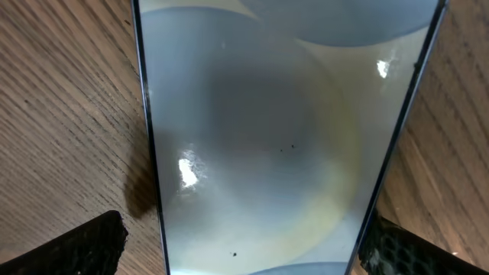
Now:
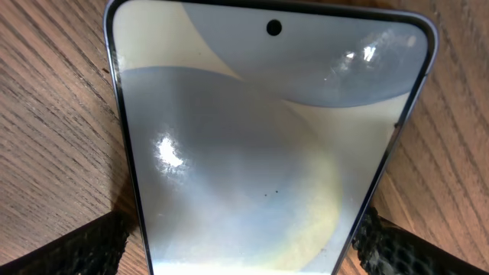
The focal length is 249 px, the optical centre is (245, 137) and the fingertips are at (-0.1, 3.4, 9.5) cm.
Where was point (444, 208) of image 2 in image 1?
[475, 177]
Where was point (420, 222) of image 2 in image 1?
[449, 194]
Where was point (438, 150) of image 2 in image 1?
[463, 106]
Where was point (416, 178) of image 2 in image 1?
[442, 139]
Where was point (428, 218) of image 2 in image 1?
[458, 189]
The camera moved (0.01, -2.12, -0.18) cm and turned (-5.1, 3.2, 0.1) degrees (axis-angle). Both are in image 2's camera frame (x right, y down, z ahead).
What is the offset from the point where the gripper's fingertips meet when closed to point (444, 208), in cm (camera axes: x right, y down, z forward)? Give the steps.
Match in image 1: (475, 177)
Lens distortion: small
With the camera's turn undone = (475, 177) rotated by (5.1, -3.2, -0.1) degrees = (448, 153)
Disparity in y = 153 - 208 = -55 px
Pixels from centre = 153 - 137 = 16 px
Depth = (focal length × move down - pixels from centre × move ahead) / disparity = (249 × (-2.12) - 16 × (-0.18)) / (-55) = (-527.88 - (-2.88)) / (-55) = -525 / (-55) = 9.5 cm
Right of the camera = (x - centre x) × depth / focal length = (444 - 245) × 9.5 / 249 = 7.6 cm
Down from the camera = (y - centre y) × depth / focal length = (208 - 137) × 9.5 / 249 = 2.7 cm
Offset = (right, down, depth) - fingertips = (7.6, 2.7, 9.5) - (-0.1, 3.4, 9.5) = (7.7, -0.7, 0.0) cm
Would closing now pinch that exact spot? no
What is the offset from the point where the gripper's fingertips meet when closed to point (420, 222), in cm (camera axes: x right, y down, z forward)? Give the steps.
Match in image 1: (449, 194)
Lens distortion: small
With the camera's turn undone = (449, 194) rotated by (5.1, -3.2, -0.1) degrees = (424, 169)
Disparity in y = 169 - 222 = -53 px
Pixels from centre = 169 - 137 = 32 px
Depth = (focal length × move down - pixels from centre × move ahead) / disparity = (249 × (-2.12) - 32 × (-0.18)) / (-53) = (-527.88 - (-5.76)) / (-53) = -522.12 / (-53) = 9.9 cm
Right of the camera = (x - centre x) × depth / focal length = (420 - 245) × 9.9 / 249 = 7.0 cm
Down from the camera = (y - centre y) × depth / focal length = (222 - 137) × 9.9 / 249 = 3.4 cm
Offset = (right, down, depth) - fingertips = (7.0, 3.4, 9.9) - (-0.1, 3.4, 9.5) = (7.1, 0.0, 0.4) cm
Would closing now pinch that exact spot? no
